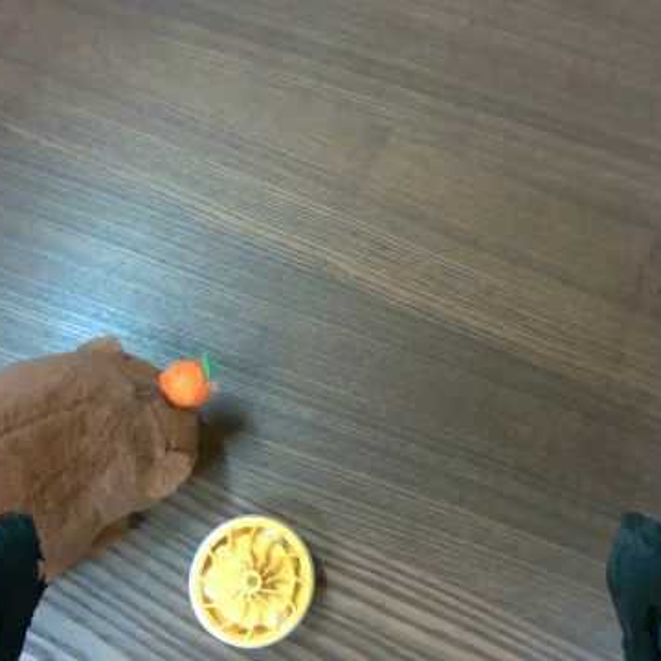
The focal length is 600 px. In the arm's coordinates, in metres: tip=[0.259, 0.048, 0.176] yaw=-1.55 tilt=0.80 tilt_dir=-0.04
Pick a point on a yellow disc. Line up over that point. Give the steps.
Yellow disc: pixel (250, 579)
Where the gripper would land: (300, 542)
Error right in the picture ≈ -0.020 m
Error up in the picture ≈ -0.015 m
Picture right, in the arm's axes = (cos(yaw), sin(yaw)) = (cos(-1.55), sin(-1.55)) = (0.021, -1.000)
Picture up, in the arm's axes = (-sin(yaw), cos(yaw)) = (1.000, 0.021)
Move = error right * picture right + error up * picture up = -0.020 * (0.021, -1.000) + (-0.015) * (1.000, 0.021) = (-0.015, 0.020) m
New position = tip + move = (0.259, 0.048) + (-0.015, 0.020) = (0.244, 0.068) m
Distance to move = sqrt((-0.015)^2 + 0.020^2) = 0.025 m
Already lined up (within 0.02 m)? 0.025 >= 0.02, so no
